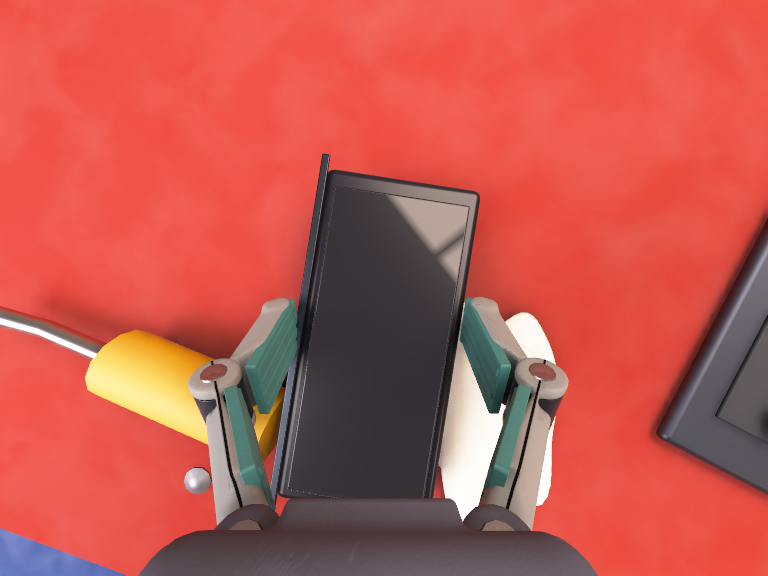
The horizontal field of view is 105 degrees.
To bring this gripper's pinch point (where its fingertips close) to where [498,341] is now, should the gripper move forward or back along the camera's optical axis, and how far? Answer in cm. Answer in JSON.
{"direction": "back", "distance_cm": 2.9}

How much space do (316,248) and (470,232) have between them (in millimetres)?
73

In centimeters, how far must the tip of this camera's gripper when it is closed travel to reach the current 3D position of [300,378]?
4.5

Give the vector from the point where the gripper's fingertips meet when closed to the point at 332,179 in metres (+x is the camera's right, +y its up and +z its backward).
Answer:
(-0.022, 0.069, -0.004)

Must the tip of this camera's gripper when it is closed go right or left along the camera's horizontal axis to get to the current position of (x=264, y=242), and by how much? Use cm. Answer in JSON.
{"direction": "left", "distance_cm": 6.9}

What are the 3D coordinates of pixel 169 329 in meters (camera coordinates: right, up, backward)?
(-0.127, -0.025, -0.175)

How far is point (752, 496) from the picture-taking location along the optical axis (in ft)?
0.562

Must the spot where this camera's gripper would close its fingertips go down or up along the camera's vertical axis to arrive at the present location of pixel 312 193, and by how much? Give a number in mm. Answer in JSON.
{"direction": "up", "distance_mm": 74}

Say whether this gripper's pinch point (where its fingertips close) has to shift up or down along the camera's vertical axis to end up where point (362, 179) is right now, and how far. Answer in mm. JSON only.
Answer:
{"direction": "up", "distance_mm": 69}

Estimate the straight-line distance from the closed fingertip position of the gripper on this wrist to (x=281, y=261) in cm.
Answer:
7.8

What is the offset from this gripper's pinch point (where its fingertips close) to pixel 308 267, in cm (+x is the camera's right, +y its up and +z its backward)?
(-3.3, 2.8, -0.3)

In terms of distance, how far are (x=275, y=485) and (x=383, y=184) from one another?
0.491ft

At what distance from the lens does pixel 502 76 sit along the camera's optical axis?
0.174 meters

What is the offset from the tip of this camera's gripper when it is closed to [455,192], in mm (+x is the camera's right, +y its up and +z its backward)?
(35, 63, -4)

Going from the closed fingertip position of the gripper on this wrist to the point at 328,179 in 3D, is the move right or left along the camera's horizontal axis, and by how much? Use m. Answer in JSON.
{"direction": "left", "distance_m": 0.024}

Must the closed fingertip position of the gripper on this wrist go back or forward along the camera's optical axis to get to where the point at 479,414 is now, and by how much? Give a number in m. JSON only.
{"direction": "forward", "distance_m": 0.025}

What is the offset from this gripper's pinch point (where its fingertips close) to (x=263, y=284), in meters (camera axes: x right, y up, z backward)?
(-0.069, 0.020, -0.040)

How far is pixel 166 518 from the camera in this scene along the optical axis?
0.175m

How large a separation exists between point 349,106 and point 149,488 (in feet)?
0.835

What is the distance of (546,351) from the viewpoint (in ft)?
0.543
